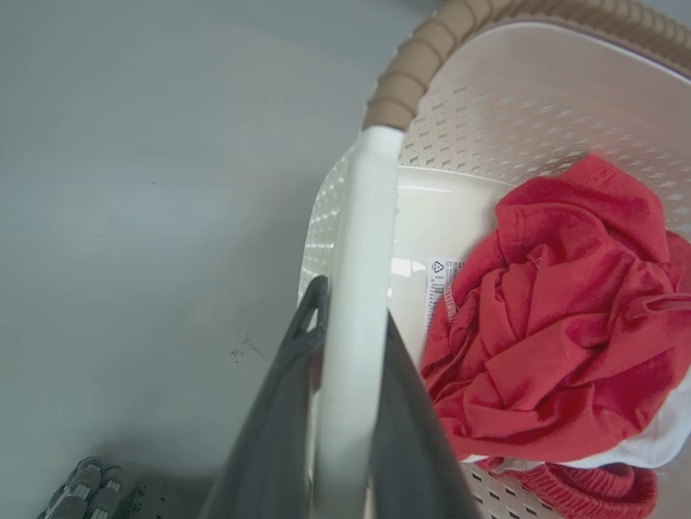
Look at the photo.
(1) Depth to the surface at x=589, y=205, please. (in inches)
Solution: 9.4in
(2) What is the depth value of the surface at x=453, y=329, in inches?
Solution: 9.7in
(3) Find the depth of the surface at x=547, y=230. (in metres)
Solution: 0.246m
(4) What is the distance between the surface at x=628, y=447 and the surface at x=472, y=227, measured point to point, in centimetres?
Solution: 16.7cm
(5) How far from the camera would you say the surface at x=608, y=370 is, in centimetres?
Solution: 19.6cm
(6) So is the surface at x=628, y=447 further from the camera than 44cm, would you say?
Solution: nope
